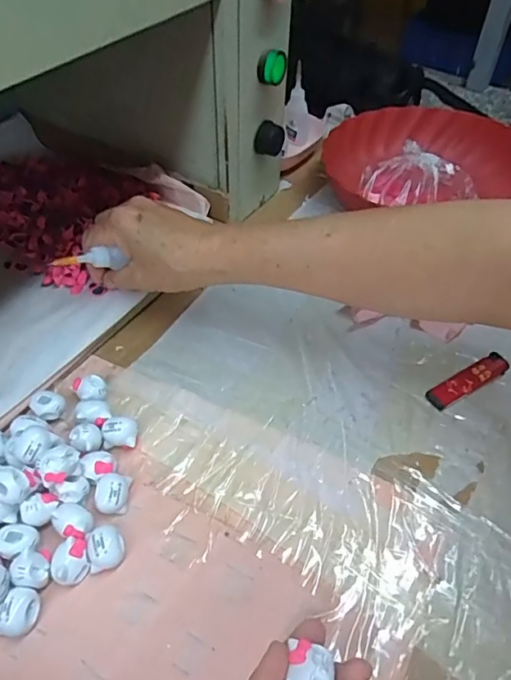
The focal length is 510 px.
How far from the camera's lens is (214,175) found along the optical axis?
514mm

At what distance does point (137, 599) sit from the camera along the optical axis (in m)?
0.30

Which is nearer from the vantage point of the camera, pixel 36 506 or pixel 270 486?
pixel 36 506

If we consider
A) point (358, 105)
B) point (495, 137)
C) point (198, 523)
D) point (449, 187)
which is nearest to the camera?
point (198, 523)

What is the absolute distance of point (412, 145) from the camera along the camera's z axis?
0.55 m

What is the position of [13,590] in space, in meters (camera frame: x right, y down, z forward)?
(-0.139, 0.144, 0.285)

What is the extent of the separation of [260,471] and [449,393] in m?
0.16

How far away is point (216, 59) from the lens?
0.44 metres

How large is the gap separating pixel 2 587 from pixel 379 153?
0.61 metres

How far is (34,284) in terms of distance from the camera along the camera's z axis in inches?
18.64

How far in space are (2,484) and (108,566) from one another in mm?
83

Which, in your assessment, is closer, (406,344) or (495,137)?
(406,344)

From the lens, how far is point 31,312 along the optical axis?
0.45 m

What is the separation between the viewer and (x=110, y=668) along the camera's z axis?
0.27 m

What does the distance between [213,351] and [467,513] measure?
0.23m

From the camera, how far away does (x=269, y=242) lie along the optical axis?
0.37 meters

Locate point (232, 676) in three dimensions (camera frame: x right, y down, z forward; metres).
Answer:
(-0.012, 0.187, 0.270)

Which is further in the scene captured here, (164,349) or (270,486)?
(164,349)

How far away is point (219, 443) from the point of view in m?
0.37

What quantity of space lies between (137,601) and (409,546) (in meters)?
0.17

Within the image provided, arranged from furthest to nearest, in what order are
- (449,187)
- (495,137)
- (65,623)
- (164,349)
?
(495,137), (449,187), (164,349), (65,623)

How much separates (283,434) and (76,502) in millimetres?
151

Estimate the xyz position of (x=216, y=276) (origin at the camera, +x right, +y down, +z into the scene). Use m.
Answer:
(-0.029, -0.046, 0.390)
